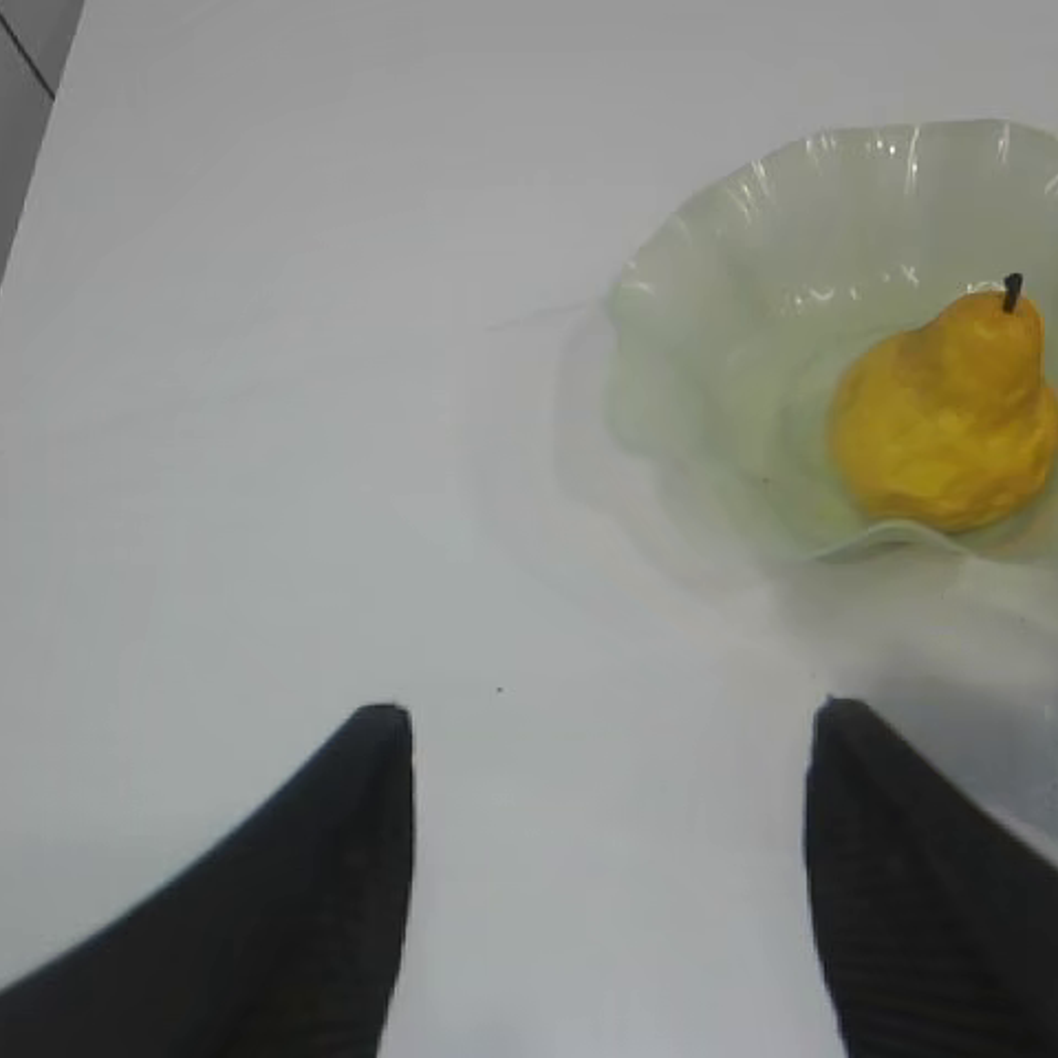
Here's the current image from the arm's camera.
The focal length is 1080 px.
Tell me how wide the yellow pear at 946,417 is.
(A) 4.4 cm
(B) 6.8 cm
B
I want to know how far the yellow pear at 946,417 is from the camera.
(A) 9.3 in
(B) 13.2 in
B
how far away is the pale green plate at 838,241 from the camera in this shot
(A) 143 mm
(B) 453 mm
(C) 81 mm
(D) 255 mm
B
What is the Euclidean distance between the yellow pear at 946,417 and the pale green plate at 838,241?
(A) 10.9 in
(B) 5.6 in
B
